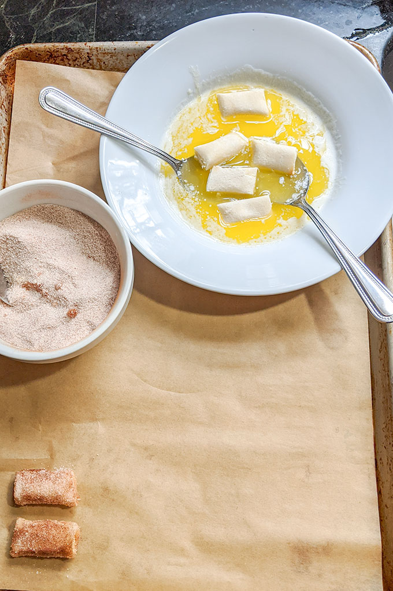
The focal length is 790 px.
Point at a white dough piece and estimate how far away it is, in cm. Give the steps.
Pixel: (245, 209)
Edges: (221, 214), (271, 204)
Size in pixels = √((271 − 221)² + (214 − 204)²) = 51 px
True size ≈ 4.2 cm
Depth = focal length × true size ÷ size in pixels = 790 × 4.2 ÷ 51 = 65.1 cm
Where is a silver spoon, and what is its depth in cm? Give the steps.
Pixel: (109, 129)
Edges: (39, 93), (193, 172)
Size in pixels = √((193 − 39)² + (172 − 93)²) = 173 px
True size ≈ 14.0 cm
Depth = focal length × true size ÷ size in pixels = 790 × 14.0 ÷ 173 = 63.9 cm
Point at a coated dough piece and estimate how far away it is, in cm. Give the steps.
Pixel: (45, 538)
Edges: (12, 539), (78, 538)
Size in pixels = √((78 − 12)² + (539 − 538)²) = 66 px
True size ≈ 5.0 cm
Depth = focal length × true size ÷ size in pixels = 790 × 5.0 ÷ 66 = 59.8 cm
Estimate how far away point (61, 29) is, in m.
0.73
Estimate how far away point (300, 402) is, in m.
0.62
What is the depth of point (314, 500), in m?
0.61
